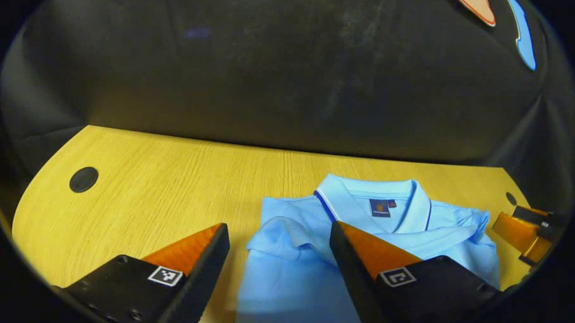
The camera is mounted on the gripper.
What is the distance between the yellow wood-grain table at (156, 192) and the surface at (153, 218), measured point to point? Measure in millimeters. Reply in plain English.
I'd say 38 millimetres.
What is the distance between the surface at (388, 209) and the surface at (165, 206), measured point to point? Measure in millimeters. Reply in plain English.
About 263 millimetres apart.
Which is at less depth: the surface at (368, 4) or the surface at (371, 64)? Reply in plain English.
The surface at (368, 4), it seems.
